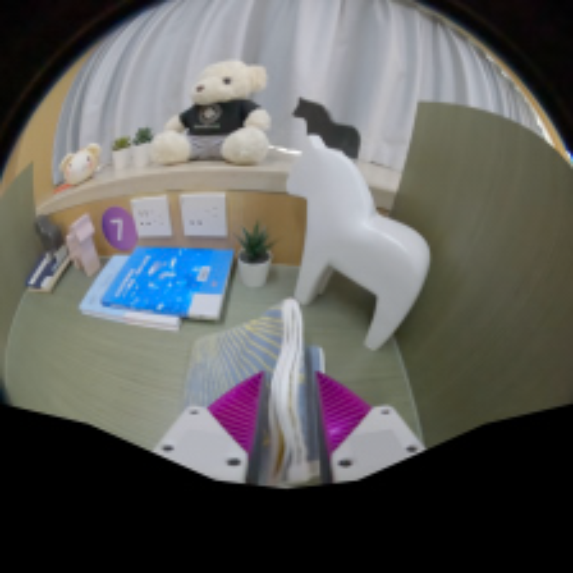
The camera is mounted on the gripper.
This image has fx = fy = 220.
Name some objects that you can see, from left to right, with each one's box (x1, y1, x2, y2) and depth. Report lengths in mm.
- blue book: [79, 256, 182, 330], 295 mm
- purple round sign: [102, 207, 138, 251], 379 mm
- blue book: [102, 246, 233, 320], 358 mm
- white wall socket: [130, 194, 171, 238], 373 mm
- small potted plant: [133, 128, 153, 166], 337 mm
- white plush toy: [151, 61, 271, 166], 325 mm
- white wall socket: [179, 192, 228, 238], 376 mm
- small potted plant: [235, 223, 276, 286], 395 mm
- white horse figurine: [286, 136, 430, 350], 267 mm
- black horse figurine: [294, 97, 361, 159], 338 mm

